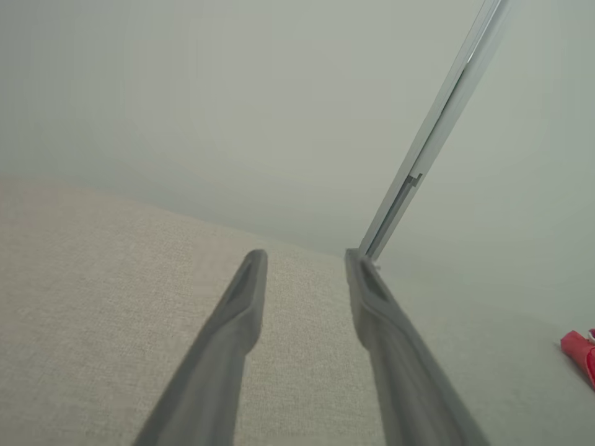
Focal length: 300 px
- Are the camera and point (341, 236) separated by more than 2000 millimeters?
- Nope.
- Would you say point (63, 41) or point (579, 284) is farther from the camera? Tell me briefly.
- Point (579, 284) is further.
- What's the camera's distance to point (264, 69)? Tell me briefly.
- Point (264, 69) sits about 604 millimeters away.
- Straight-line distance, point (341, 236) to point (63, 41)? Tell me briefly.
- About 676 millimeters apart.
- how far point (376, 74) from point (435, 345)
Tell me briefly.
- The distance is about 532 millimeters.
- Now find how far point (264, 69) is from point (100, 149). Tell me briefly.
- Straight line: 371 millimeters.
